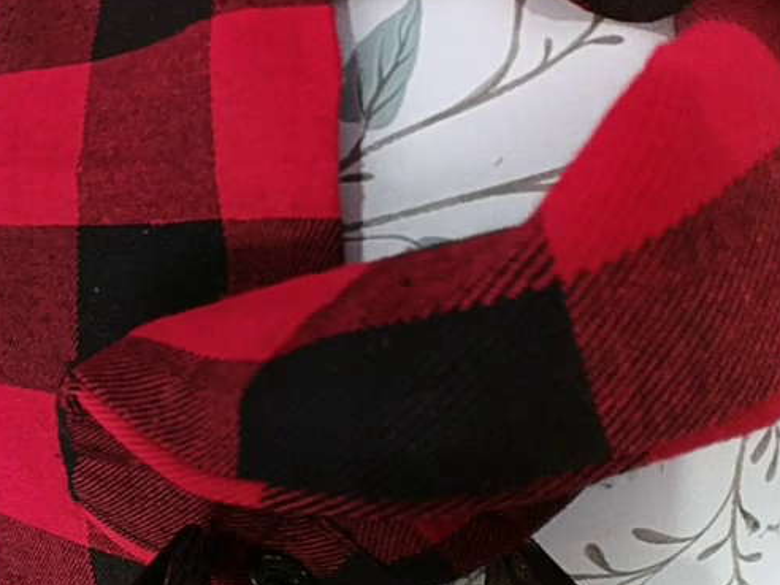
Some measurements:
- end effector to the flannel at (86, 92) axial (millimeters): 57
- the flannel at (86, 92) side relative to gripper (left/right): left
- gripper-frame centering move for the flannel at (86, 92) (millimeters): left: 60, then up: 77
